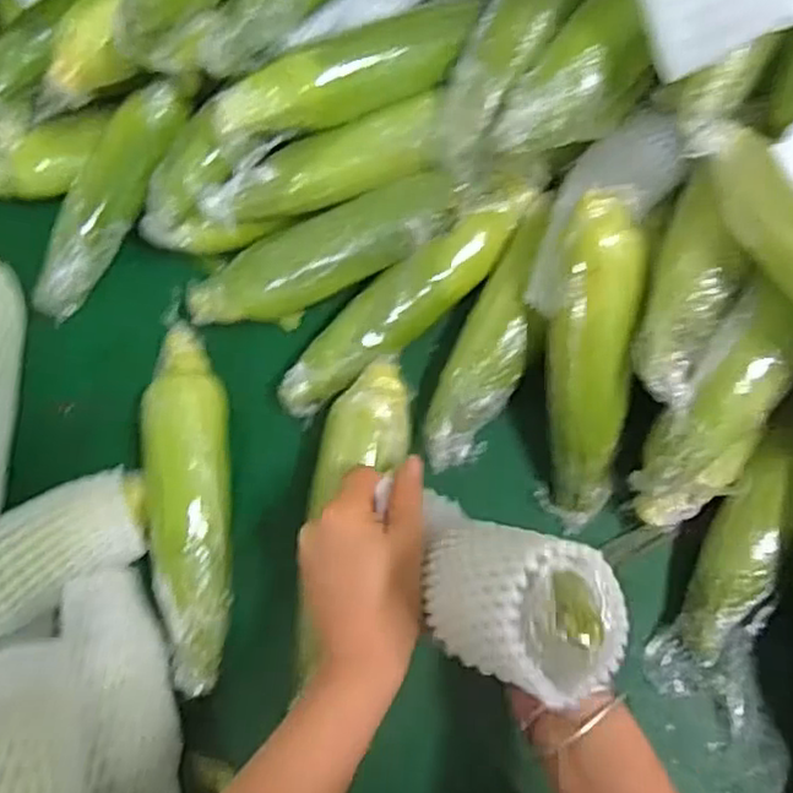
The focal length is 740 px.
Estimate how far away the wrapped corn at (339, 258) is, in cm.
54.8
